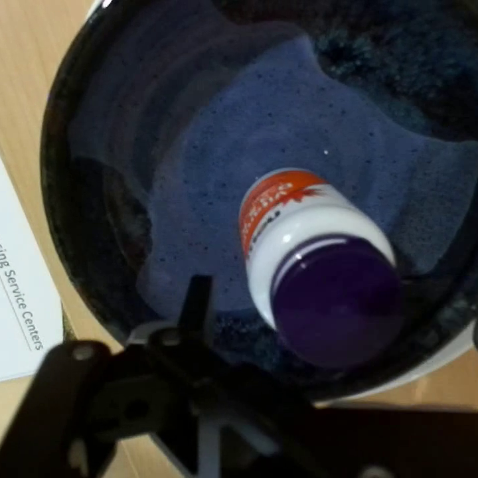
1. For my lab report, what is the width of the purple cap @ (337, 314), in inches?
1.6in
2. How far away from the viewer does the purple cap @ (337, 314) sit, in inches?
5.9in
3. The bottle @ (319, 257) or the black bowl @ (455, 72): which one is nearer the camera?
the bottle
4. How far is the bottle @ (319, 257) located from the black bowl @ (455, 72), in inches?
4.6in
